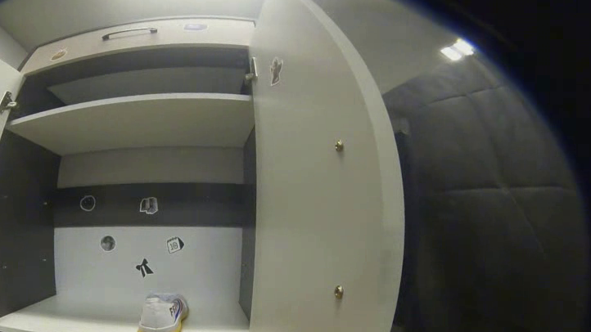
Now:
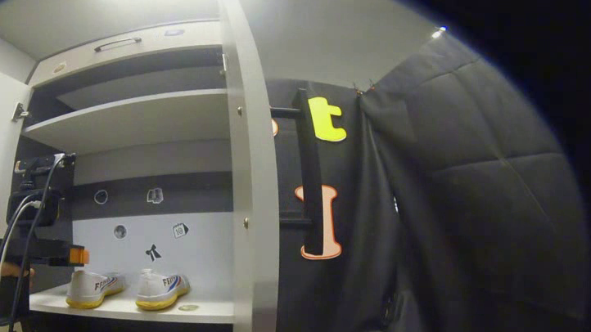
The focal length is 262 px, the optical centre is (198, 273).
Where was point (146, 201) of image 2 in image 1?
[139, 211]
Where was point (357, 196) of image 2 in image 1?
hidden
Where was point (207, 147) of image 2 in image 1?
[209, 155]
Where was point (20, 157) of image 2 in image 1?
[1, 153]
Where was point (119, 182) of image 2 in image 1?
[109, 188]
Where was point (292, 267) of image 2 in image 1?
hidden
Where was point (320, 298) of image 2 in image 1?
hidden
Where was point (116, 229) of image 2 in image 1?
[103, 240]
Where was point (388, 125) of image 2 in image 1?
hidden
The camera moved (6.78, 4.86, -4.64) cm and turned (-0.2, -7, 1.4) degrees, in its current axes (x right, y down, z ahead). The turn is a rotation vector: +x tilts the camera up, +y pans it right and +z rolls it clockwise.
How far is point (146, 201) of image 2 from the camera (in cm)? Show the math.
Match in image 1: (139, 211)
Lens distortion: too large to triangulate
Depth: about 67.4 cm
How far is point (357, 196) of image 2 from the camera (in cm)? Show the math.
Match in image 1: hidden, so can't triangulate
Depth: about 85.0 cm
